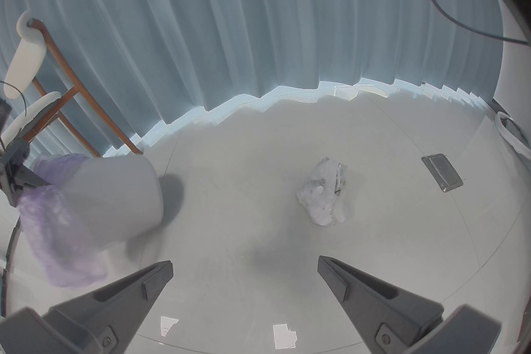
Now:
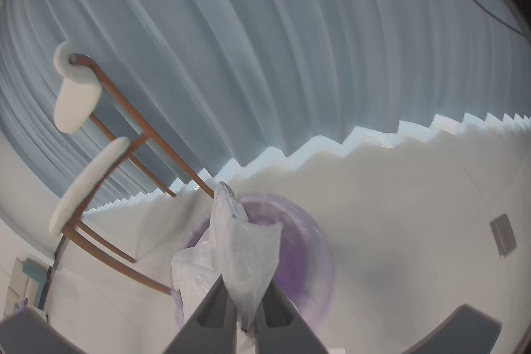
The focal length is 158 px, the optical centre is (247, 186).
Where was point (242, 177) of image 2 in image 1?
[168, 134]
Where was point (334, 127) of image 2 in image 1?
[251, 82]
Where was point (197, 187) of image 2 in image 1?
[129, 152]
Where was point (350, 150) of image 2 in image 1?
[270, 105]
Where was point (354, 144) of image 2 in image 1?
[274, 100]
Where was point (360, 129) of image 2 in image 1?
[281, 87]
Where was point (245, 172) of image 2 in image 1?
[170, 129]
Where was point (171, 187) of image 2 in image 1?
[104, 155]
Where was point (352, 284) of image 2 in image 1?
[255, 211]
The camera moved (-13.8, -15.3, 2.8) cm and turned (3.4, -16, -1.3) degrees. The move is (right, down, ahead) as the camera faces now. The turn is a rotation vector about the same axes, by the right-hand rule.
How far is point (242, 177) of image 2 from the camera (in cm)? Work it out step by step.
In image 1: (168, 134)
Lens distortion: too large to triangulate
Depth ≈ 71.4 cm
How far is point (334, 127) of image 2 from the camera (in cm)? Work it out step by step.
In image 1: (251, 82)
Lens distortion: too large to triangulate
Depth ≈ 51.5 cm
